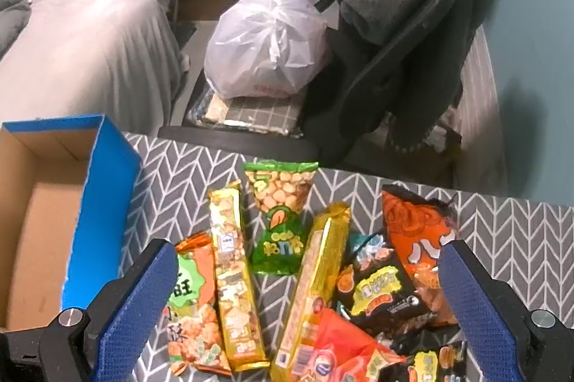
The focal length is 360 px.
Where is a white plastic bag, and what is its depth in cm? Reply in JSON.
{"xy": [267, 46], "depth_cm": 68.0}
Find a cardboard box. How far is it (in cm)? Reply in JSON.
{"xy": [47, 220], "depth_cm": 42.1}
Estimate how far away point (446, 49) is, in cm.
48.9
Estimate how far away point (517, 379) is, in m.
0.059
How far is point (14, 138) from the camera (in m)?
0.410
